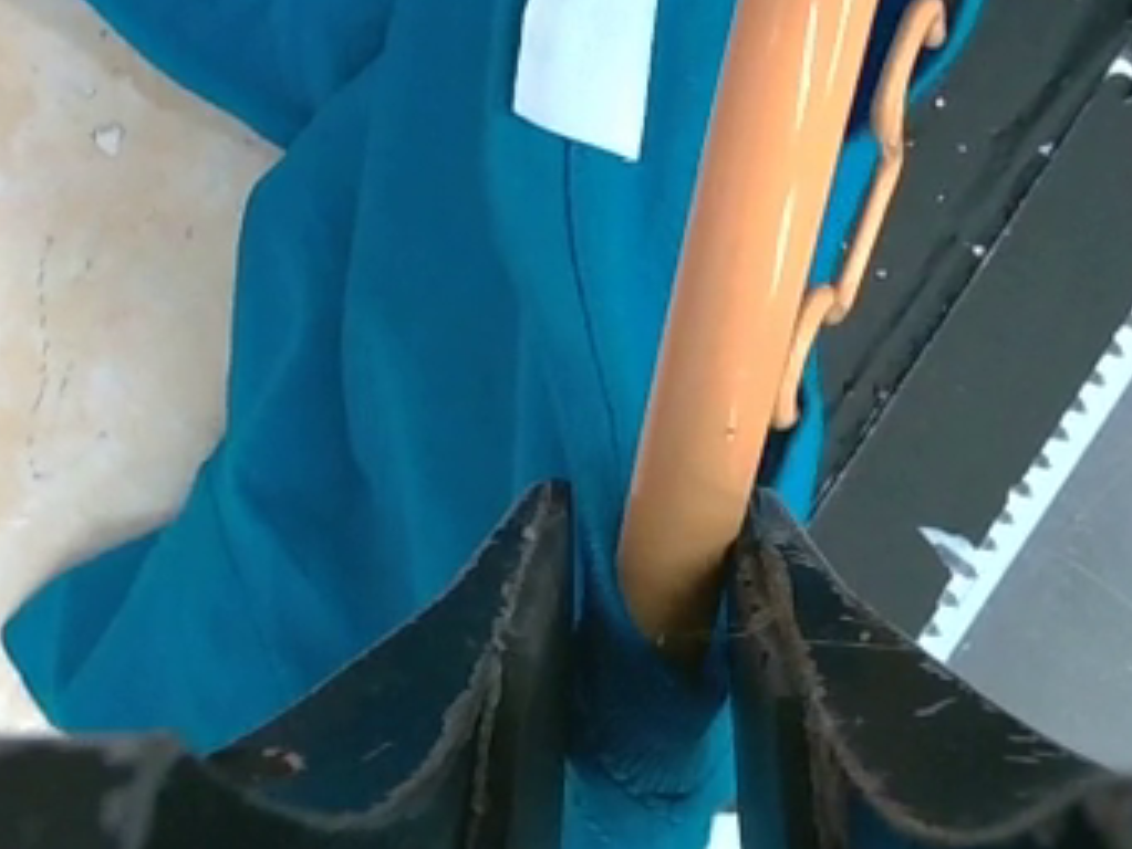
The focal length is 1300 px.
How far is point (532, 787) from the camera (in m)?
0.091
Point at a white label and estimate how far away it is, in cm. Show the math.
Position in the image: (582, 71)
Opposite edges: (523, 32), (652, 47)
Size in pixels = sqrt((652 - 523)^2 + (47 - 32)^2) = 130 px
Real size ≈ 1.6 cm
Depth = focal length * real size / size in pixels = 1300 * 1.6 / 130 = 16.0 cm
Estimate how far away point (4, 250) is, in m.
0.362
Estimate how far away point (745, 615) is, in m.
0.112
